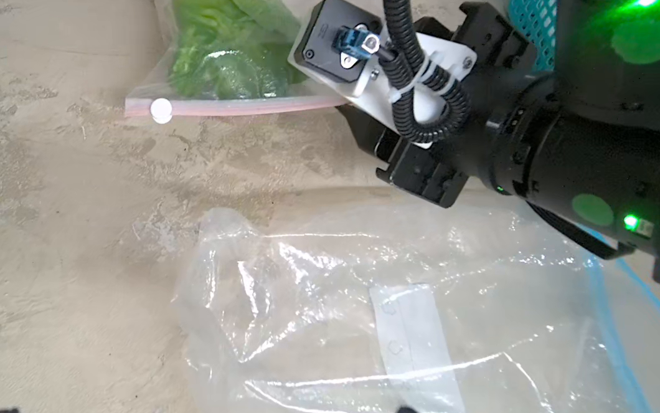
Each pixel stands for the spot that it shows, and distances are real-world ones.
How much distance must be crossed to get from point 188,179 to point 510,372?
280 millimetres

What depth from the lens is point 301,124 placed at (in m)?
0.382

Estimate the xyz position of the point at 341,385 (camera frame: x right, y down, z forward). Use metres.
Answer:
(0.004, 0.118, 0.315)

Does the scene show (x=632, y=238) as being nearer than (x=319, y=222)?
Yes

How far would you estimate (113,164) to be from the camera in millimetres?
306

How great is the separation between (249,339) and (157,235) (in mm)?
99

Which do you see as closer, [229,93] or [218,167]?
[229,93]

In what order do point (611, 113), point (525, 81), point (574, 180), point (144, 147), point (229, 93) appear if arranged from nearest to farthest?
point (611, 113) → point (574, 180) → point (525, 81) → point (229, 93) → point (144, 147)

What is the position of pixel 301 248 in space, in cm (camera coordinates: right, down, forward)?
(-2.5, 3.1, 34.0)

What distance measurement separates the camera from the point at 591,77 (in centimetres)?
18.5

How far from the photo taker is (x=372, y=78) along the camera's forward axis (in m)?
0.223

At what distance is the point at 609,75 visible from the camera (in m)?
0.181

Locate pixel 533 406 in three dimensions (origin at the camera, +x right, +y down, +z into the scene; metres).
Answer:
(0.138, 0.135, 0.366)

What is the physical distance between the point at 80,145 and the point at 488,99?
0.283 m

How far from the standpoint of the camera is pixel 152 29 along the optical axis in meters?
0.362

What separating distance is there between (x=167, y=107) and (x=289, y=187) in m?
0.121

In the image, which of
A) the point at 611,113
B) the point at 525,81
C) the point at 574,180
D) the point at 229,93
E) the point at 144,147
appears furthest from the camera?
the point at 144,147

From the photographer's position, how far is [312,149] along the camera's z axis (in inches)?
14.83

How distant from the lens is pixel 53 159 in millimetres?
288

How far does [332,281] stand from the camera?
34.0cm

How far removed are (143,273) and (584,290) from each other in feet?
1.176

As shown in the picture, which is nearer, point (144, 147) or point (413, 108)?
point (413, 108)

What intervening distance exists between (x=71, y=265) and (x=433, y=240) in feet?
0.948
